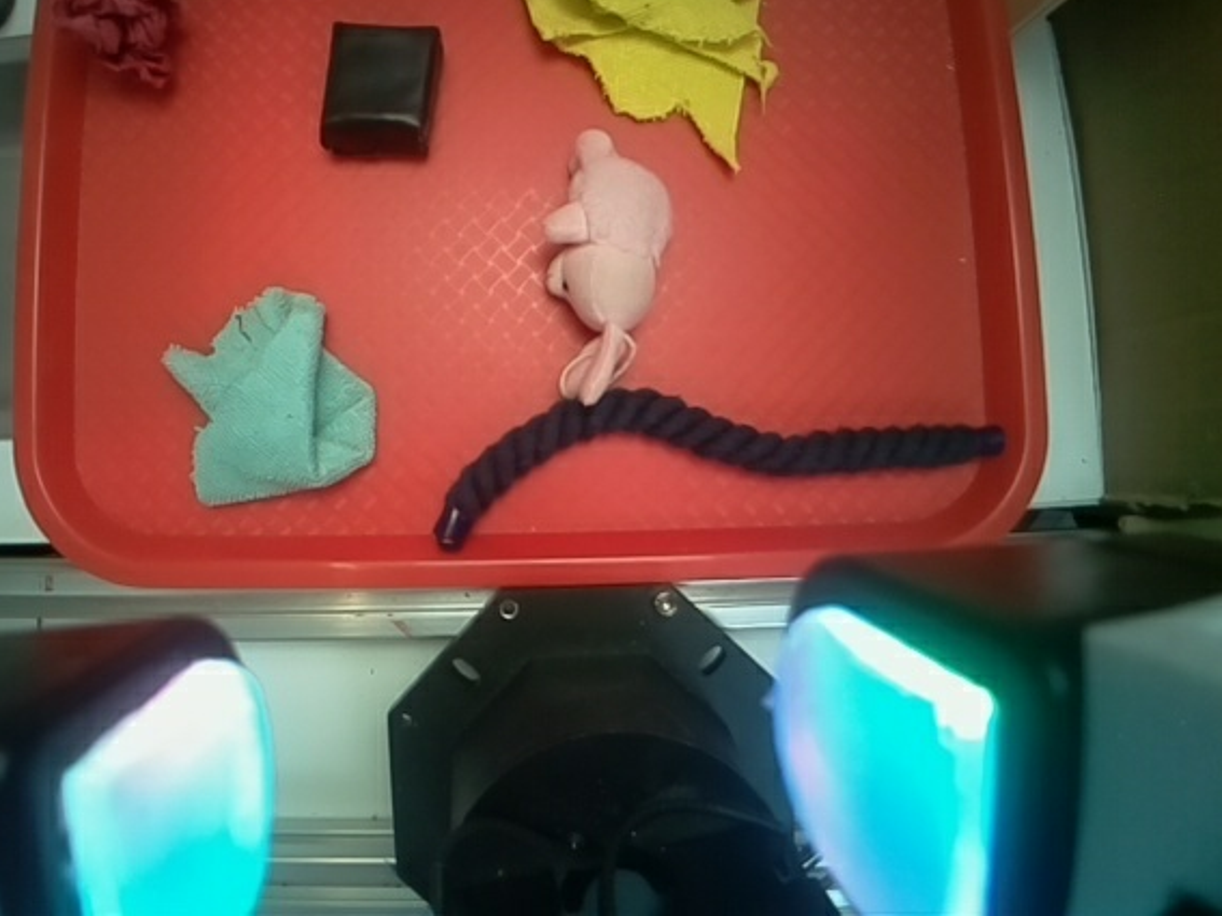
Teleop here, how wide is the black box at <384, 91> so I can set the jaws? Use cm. About 4.1cm
